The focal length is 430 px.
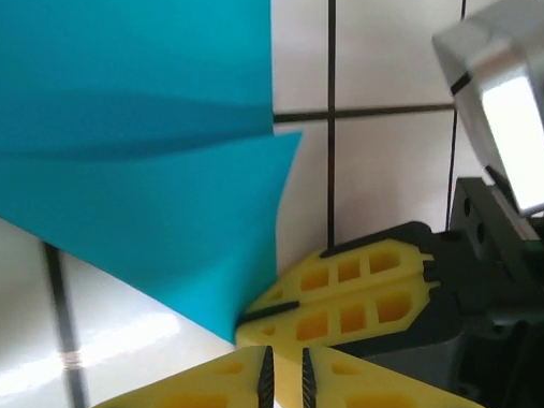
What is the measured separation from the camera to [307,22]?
0.465 feet

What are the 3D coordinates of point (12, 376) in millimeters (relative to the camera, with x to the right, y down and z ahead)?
(-60, 40, 99)

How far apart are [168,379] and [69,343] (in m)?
0.05

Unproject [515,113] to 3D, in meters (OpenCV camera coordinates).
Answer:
(0.048, -0.018, 0.082)

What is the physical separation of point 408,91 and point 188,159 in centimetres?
11.6

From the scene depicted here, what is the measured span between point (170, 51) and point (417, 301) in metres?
0.09

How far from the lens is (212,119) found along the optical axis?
0.405ft

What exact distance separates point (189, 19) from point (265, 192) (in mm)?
56

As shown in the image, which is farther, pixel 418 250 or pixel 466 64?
pixel 418 250

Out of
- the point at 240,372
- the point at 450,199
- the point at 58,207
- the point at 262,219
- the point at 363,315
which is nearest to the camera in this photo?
the point at 240,372

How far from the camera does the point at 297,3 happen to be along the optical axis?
13.8 cm

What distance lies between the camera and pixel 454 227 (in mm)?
159

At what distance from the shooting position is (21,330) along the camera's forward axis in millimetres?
99

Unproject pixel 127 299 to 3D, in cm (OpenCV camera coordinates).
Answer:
(-3.9, 2.6, 11.5)

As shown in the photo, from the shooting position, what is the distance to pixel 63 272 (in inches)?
4.05

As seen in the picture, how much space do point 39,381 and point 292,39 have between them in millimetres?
121

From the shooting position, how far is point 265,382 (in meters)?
0.08

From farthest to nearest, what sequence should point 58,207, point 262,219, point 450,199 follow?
1. point 450,199
2. point 262,219
3. point 58,207

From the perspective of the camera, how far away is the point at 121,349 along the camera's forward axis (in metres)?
0.12

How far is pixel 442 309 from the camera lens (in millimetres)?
107

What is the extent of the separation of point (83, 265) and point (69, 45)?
0.05 metres

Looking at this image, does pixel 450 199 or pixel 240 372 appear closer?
pixel 240 372
